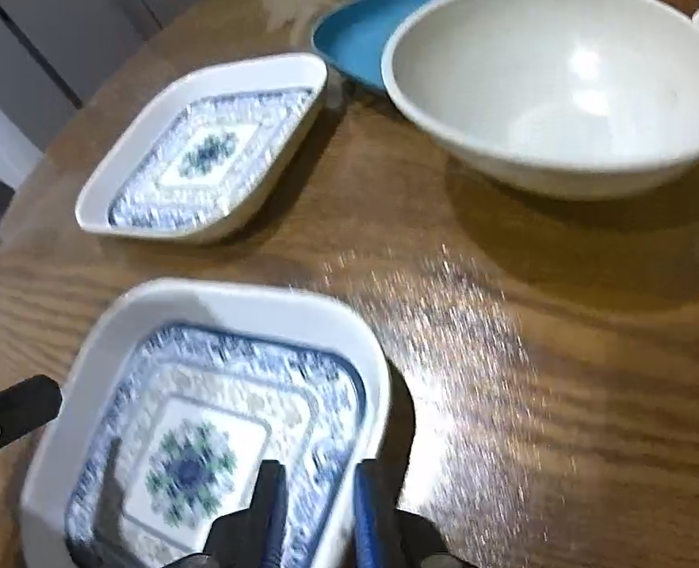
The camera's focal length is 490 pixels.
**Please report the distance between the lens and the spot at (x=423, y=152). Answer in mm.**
232 mm.

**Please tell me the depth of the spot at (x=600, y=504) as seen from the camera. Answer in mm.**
126 mm.

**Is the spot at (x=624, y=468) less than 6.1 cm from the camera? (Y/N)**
N.

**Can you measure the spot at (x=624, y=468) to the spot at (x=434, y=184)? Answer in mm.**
143 mm.

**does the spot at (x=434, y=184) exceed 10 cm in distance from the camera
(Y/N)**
Y.

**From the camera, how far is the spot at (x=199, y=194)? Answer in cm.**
26.3 cm.

